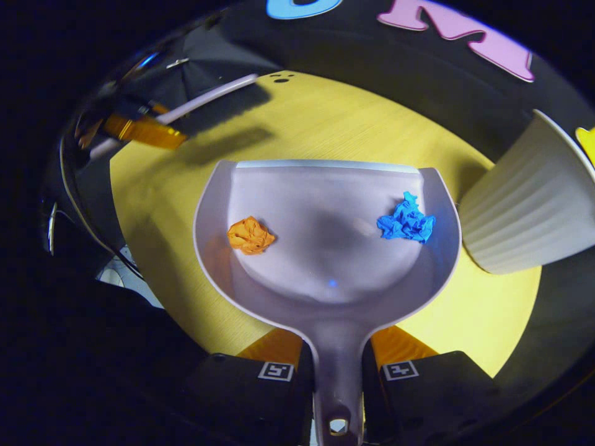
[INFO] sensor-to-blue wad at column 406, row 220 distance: 0.152 m
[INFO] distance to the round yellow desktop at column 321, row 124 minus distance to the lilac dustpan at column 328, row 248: 0.123 m
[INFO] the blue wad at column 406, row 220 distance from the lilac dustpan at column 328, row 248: 0.074 m
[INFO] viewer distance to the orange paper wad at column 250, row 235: 0.169 m
